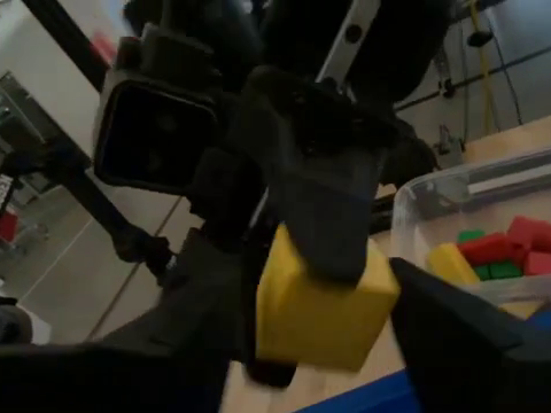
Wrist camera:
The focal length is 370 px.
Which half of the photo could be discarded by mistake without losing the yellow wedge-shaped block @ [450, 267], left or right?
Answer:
Left.
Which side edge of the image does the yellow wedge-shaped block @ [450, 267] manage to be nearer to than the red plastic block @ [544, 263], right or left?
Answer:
Left.
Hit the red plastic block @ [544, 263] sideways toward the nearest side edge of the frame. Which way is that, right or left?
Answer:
Right.
